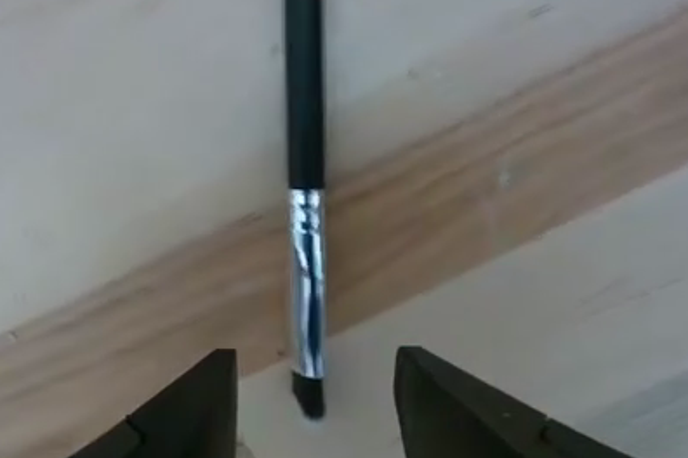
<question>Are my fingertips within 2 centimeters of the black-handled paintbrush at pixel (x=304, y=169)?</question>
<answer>no</answer>
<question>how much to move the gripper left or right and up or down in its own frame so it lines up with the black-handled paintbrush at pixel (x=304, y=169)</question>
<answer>left 0.4 centimeters, up 3.7 centimeters</answer>
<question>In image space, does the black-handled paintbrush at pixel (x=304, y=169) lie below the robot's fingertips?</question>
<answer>no</answer>
